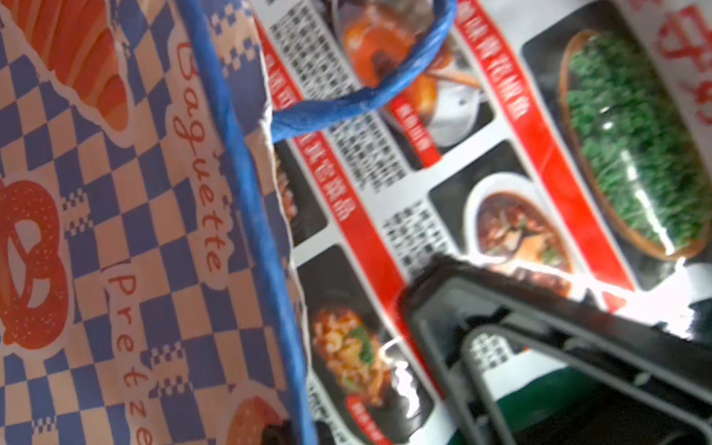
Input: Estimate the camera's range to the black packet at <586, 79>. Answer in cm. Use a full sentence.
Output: The black packet at <586, 79> sits 10.6 cm from the camera.
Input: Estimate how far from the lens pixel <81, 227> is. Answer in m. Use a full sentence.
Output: Pixel <81, 227> appears at a camera distance of 0.122 m.
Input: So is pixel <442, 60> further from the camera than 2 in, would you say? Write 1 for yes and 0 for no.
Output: 1
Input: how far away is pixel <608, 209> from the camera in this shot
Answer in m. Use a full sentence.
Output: The z-distance from the camera to pixel <608, 209> is 0.113 m.
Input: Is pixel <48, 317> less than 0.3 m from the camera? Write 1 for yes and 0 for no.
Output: 1
